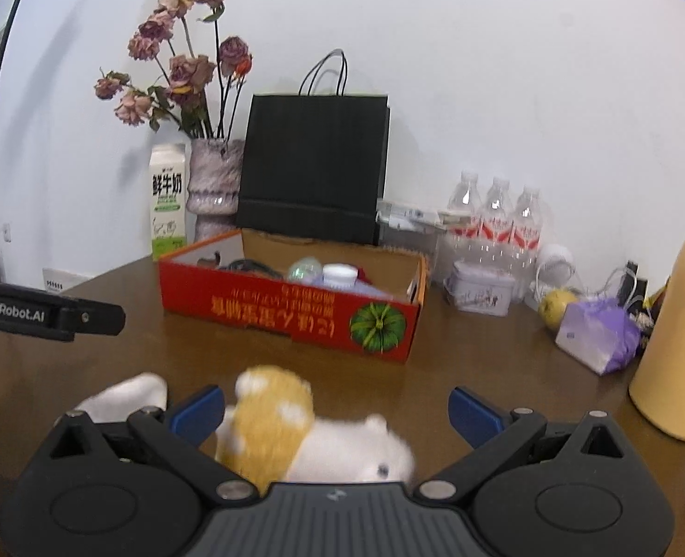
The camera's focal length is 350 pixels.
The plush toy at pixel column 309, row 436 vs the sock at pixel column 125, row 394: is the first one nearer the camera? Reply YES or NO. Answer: YES
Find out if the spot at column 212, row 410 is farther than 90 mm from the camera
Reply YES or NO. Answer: YES
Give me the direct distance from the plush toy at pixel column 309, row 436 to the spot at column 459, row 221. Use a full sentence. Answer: The real-world distance between the plush toy at pixel column 309, row 436 and the spot at column 459, row 221 is approximately 436 mm.
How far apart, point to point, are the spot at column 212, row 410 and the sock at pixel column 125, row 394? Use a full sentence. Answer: From the spot at column 212, row 410 to the sock at pixel column 125, row 394 it is 185 mm.
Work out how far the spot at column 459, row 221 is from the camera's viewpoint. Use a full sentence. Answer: The depth of the spot at column 459, row 221 is 518 mm.
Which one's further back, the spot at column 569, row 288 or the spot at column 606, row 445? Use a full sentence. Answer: Comparing the spot at column 569, row 288 with the spot at column 606, row 445, the object at greater depth is the spot at column 569, row 288.
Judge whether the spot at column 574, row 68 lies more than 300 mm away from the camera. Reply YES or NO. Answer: YES
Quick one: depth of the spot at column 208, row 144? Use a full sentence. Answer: From where the picture was taken, the spot at column 208, row 144 is about 572 mm away.
